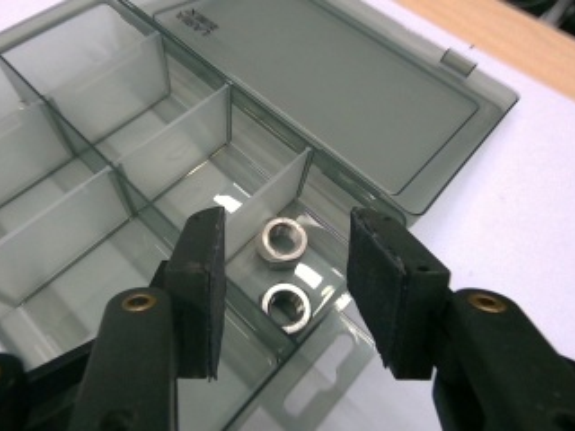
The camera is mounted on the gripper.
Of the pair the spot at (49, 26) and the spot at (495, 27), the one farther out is the spot at (495, 27).
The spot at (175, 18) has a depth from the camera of 24 centimeters.
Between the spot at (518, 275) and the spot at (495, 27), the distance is 20 centimeters.
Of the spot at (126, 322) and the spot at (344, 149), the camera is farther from the spot at (344, 149).
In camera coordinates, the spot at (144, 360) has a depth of 5 centimeters.
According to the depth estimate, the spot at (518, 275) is 19 centimeters from the camera.
